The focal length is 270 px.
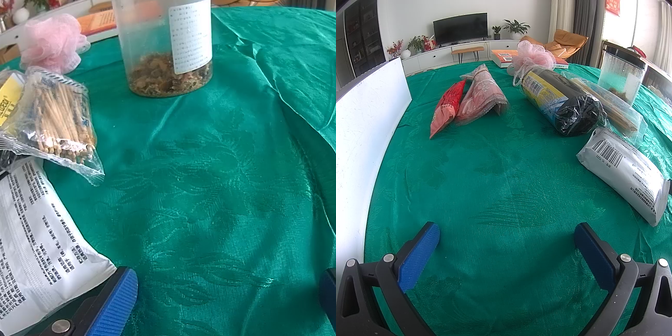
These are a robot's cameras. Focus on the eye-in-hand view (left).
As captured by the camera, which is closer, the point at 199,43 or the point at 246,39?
the point at 199,43

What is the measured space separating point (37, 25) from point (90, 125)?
21.6 centimetres

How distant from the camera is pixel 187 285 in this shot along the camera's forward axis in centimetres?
10.7

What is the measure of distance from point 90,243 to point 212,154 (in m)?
0.087

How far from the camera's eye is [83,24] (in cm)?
41.8

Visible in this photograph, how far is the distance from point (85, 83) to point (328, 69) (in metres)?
0.253

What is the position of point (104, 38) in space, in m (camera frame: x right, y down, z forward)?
(-0.109, -0.205, 0.386)

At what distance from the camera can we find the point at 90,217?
0.471 feet

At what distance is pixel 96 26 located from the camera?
0.393 meters

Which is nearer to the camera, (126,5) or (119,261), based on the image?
(119,261)

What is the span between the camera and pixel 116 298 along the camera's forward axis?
0.293ft

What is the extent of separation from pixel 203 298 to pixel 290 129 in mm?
122

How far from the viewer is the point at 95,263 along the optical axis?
4.49 inches

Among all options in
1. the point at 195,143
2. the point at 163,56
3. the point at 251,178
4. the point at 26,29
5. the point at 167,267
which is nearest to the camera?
the point at 167,267

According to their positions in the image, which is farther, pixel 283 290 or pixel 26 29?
pixel 26 29

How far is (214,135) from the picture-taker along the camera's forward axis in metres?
0.173

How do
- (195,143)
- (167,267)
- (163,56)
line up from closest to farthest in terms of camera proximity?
(167,267) → (195,143) → (163,56)

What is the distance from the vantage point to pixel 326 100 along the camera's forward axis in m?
0.186

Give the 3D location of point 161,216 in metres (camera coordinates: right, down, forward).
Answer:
(-0.004, 0.025, 0.135)

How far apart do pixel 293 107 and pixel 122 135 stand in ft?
0.419

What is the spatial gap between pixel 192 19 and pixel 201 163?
11.1 centimetres

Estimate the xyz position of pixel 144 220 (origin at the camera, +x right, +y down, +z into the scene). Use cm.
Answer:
(-1.2, 2.6, 13.6)

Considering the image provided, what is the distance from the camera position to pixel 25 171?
0.161 metres
